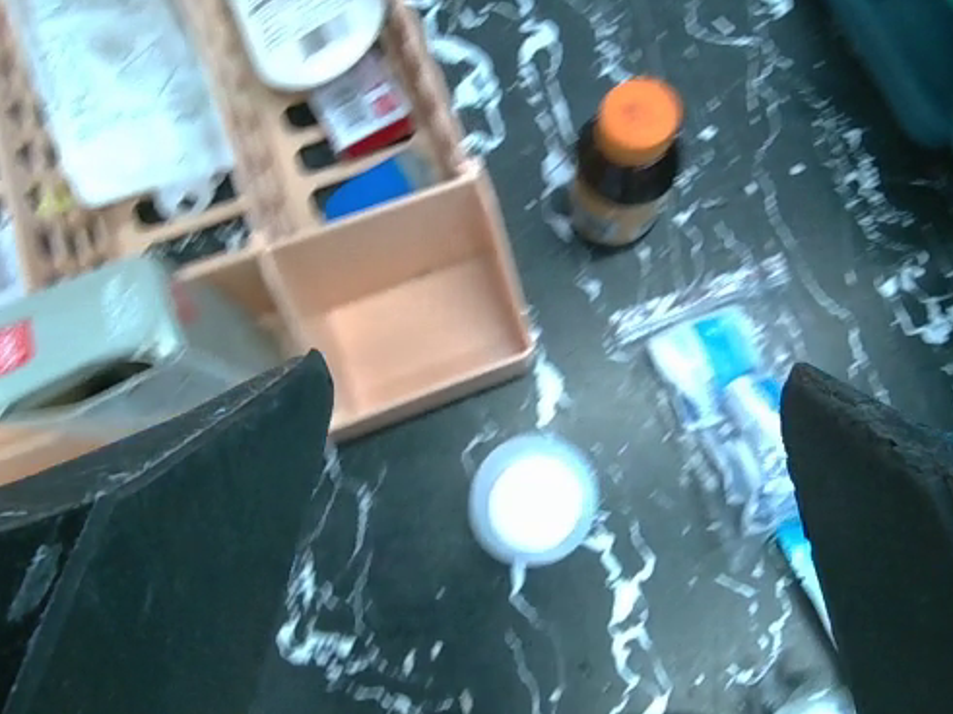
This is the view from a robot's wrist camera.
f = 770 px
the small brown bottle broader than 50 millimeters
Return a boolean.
False
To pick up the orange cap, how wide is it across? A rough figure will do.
roughly 31 millimeters
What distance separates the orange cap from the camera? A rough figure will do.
Close to 283 millimeters.
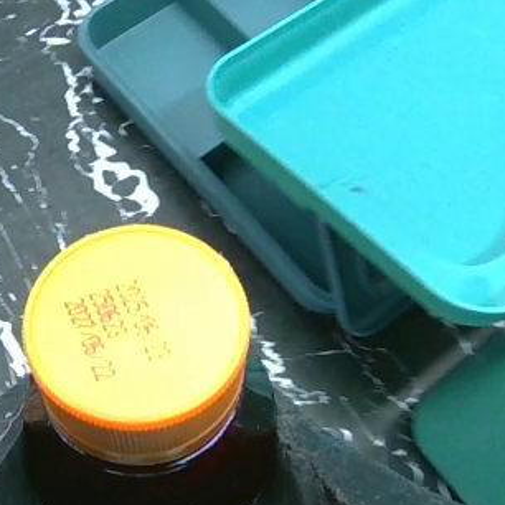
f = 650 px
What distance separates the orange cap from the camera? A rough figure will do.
Close to 80 millimeters.
